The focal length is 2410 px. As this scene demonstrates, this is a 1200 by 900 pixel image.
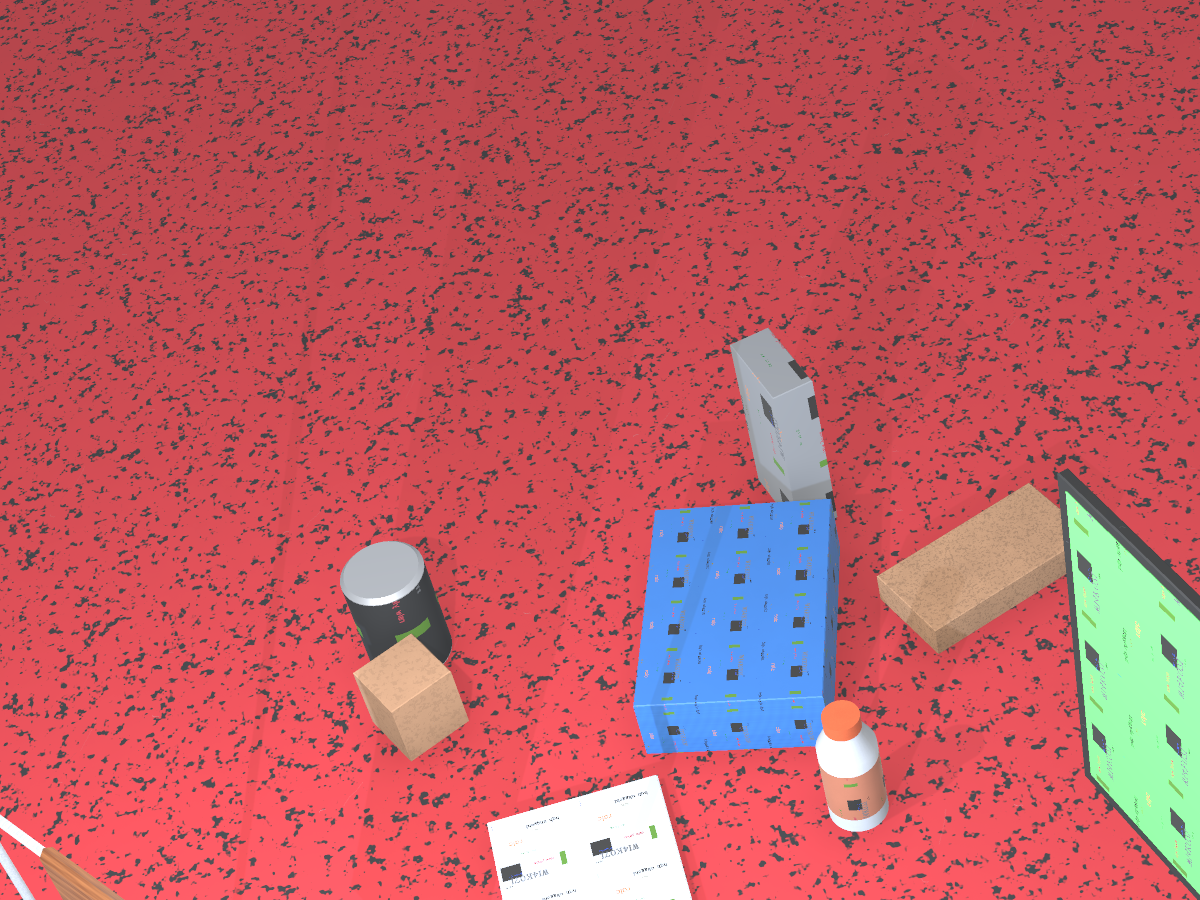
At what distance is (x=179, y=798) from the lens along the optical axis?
6.769ft

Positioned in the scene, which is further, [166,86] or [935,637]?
[166,86]

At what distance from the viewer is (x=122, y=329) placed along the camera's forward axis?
254.2 centimetres

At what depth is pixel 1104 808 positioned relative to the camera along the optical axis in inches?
73.65

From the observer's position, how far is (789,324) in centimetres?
234.2

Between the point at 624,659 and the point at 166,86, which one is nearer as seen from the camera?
the point at 624,659

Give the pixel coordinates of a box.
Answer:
(738,627)

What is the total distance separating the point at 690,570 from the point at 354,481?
16.12 inches

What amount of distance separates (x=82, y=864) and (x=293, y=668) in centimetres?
25.2

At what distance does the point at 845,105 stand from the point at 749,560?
716 mm

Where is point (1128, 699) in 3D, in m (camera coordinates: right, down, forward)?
(0.347, 0.164, 1.583)

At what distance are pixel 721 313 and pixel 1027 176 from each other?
0.347 metres

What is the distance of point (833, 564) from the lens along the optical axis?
2060 millimetres

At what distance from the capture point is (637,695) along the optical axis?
1961mm

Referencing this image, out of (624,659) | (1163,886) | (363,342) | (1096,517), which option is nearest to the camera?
(1096,517)

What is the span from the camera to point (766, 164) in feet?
8.292

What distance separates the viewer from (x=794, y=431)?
205.9cm

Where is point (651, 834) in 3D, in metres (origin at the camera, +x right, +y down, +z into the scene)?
(0.041, 0.307, 1.923)
